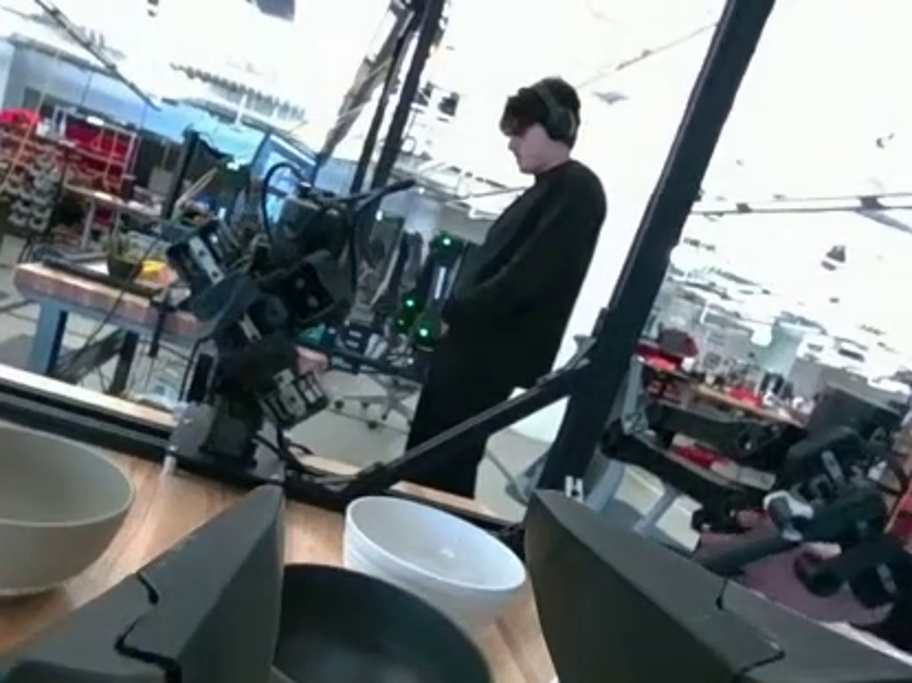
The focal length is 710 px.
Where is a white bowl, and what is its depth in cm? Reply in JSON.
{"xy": [469, 589], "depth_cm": 51.3}
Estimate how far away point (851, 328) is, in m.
3.907
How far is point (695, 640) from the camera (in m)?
0.065
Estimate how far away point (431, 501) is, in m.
0.866
